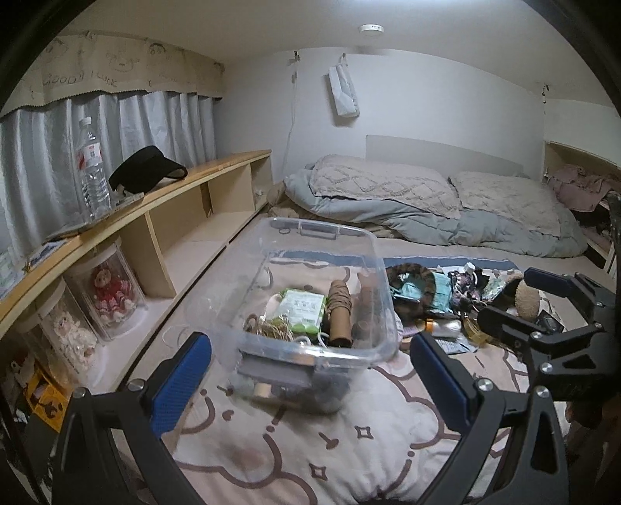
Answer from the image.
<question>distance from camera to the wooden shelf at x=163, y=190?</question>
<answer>Roughly 0.498 metres.</answer>
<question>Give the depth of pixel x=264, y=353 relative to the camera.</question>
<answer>Roughly 0.241 metres.</answer>
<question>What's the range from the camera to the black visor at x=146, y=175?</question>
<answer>Roughly 0.466 metres.</answer>
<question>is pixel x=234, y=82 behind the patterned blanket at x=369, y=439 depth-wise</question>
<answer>Yep.</answer>
